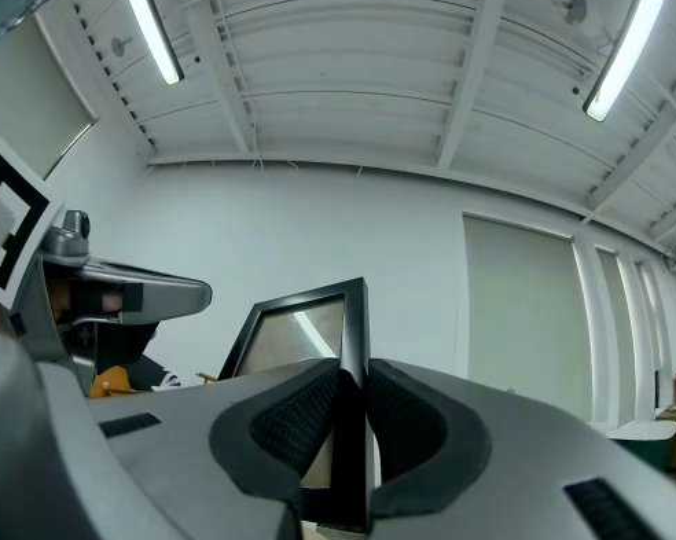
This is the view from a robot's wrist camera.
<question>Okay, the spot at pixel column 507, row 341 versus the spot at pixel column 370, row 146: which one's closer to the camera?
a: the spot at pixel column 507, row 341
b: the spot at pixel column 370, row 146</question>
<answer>a</answer>
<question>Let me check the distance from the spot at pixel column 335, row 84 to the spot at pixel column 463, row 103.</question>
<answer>3 feet</answer>
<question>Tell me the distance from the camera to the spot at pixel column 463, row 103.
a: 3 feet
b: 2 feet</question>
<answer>a</answer>
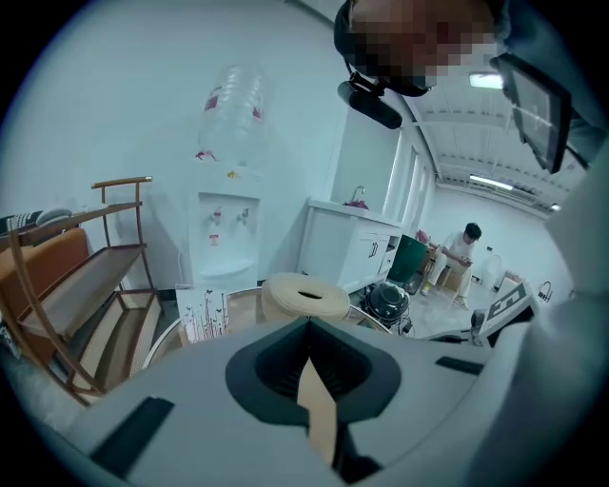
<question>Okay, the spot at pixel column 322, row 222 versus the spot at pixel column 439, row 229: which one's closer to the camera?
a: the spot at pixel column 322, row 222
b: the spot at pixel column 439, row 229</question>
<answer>a</answer>
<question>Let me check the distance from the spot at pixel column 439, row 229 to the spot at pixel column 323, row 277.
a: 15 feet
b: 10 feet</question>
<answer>a</answer>
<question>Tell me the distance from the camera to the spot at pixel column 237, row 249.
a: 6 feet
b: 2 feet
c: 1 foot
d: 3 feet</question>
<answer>b</answer>
